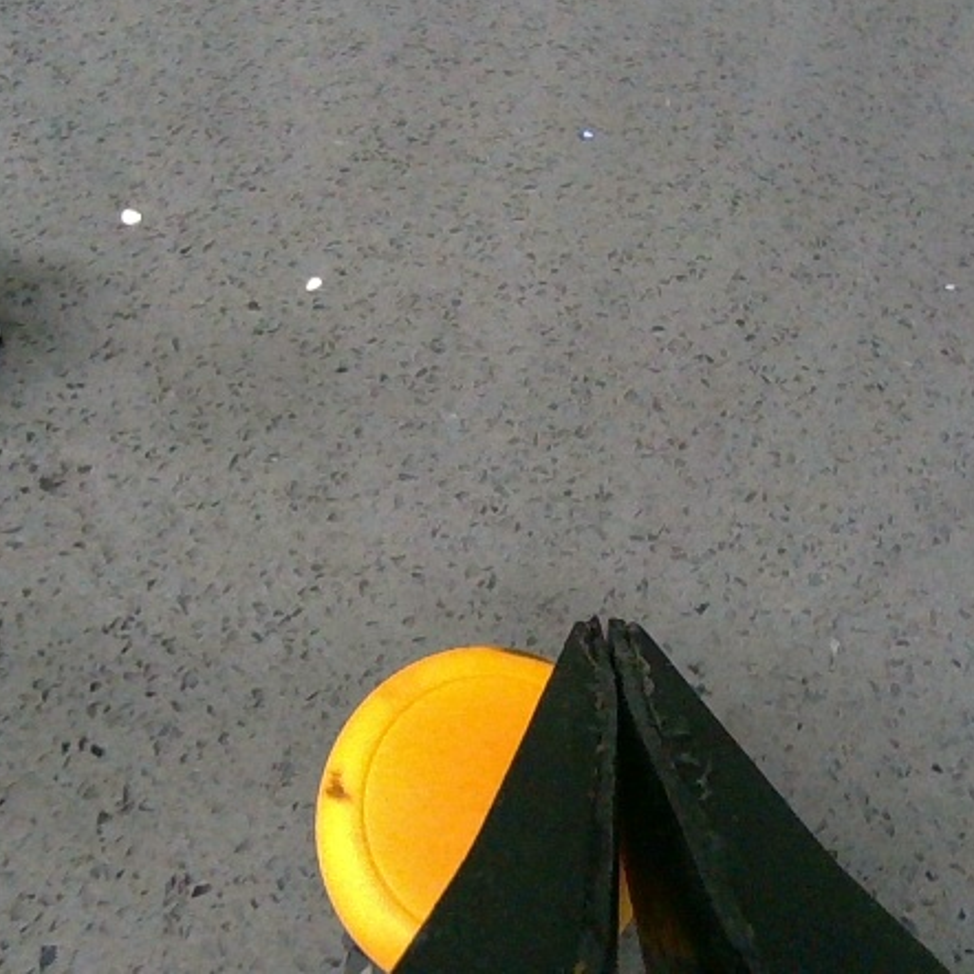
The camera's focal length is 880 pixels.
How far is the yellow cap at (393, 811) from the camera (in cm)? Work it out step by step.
Physical span ≈ 2.8 cm
Edges: (341, 917), (475, 649)
Apparent span = sqrt((475 - 341)^2 + (917 - 649)^2) = 300 px
Distance from the camera = focal length * physical span / apparent span = 880 * 2.8 / 300 = 8.2 cm
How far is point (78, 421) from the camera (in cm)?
18.6
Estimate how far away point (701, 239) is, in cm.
22.4
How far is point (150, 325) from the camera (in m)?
0.200
